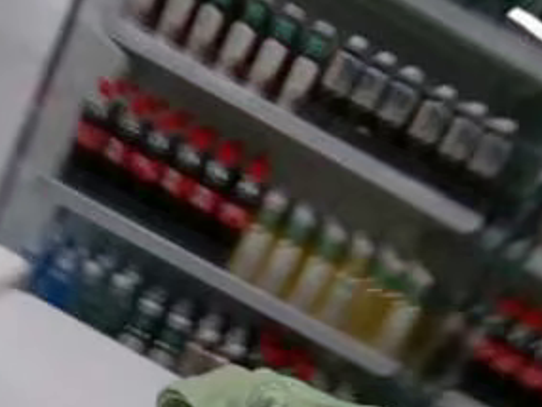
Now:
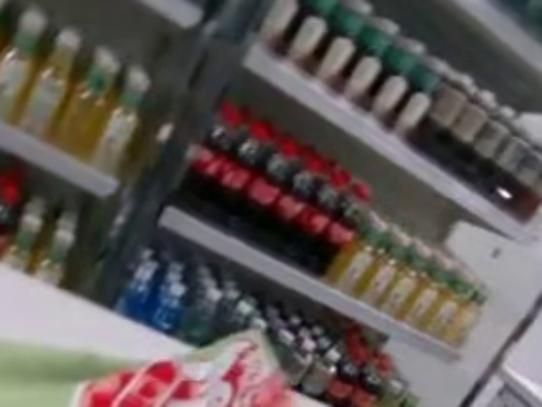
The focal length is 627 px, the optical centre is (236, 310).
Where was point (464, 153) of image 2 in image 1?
out of view
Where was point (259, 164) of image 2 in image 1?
[528, 350]
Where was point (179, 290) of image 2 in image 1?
out of view
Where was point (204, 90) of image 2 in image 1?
[487, 288]
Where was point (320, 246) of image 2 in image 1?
out of view
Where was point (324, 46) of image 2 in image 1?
out of view
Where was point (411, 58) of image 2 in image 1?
out of view
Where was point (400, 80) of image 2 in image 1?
out of view
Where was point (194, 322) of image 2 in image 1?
out of view
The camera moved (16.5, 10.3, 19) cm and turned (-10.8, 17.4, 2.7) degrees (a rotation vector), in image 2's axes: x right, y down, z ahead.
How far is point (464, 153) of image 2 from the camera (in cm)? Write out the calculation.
In image 1: out of view, so can't triangulate
Depth by eye: about 148.6 cm
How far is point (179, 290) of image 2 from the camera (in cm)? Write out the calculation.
In image 1: out of view, so can't triangulate
Depth by eye: about 140.3 cm
